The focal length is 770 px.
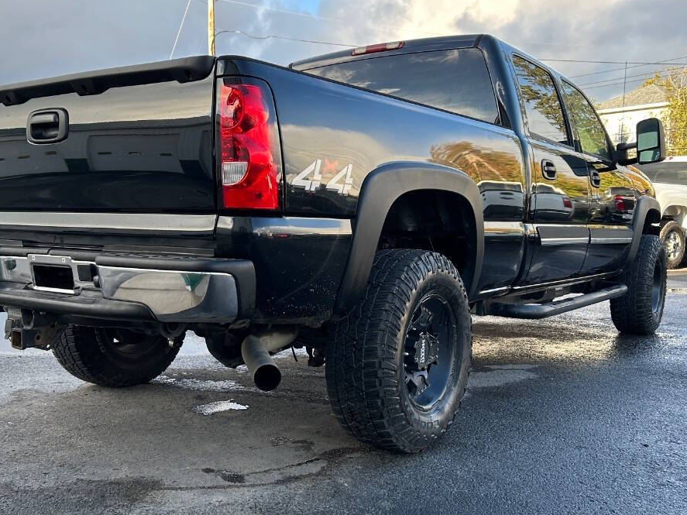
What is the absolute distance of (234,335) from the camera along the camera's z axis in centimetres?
316

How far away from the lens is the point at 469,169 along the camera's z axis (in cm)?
379

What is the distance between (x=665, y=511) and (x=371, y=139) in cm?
181

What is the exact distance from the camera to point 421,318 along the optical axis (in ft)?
11.7

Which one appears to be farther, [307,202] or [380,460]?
[380,460]

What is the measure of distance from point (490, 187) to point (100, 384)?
2451mm

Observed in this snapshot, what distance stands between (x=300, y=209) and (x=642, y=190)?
457cm

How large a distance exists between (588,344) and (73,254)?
15.1ft

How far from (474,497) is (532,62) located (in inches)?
121

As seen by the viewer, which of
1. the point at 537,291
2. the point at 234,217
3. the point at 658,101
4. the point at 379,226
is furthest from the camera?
the point at 658,101

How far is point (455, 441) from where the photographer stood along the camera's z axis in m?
3.60

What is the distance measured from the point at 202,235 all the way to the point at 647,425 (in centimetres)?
259

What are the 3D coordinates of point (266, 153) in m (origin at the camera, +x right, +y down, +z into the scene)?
(-0.27, -0.36, 2.66)

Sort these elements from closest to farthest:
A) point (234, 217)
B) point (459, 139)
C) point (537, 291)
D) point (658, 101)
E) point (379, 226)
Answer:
point (234, 217), point (379, 226), point (459, 139), point (537, 291), point (658, 101)

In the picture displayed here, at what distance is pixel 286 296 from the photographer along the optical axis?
2.80 m

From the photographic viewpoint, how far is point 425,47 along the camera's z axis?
4.63 m

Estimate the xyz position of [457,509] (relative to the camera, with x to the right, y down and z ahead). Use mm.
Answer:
(419, 927, 2804)

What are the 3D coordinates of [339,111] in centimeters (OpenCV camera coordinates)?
(-2, -56, 299)

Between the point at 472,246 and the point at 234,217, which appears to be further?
the point at 472,246

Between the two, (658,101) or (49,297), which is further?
(658,101)

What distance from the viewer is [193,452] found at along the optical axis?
336cm

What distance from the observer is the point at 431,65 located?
456 cm

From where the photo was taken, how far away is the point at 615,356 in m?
5.75
